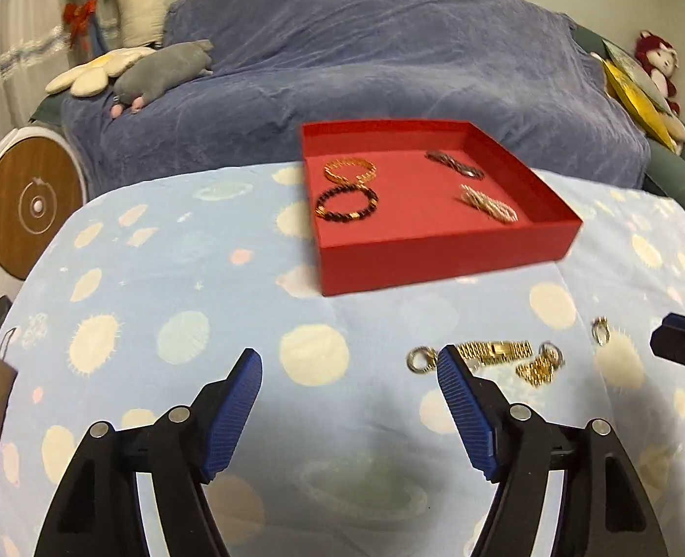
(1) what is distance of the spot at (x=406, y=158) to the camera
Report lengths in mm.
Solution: 375 mm
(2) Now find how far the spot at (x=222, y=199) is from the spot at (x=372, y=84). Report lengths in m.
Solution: 0.619 m
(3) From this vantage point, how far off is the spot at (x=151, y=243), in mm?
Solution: 276 mm
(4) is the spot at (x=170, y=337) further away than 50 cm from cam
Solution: no
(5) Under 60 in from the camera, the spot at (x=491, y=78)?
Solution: yes
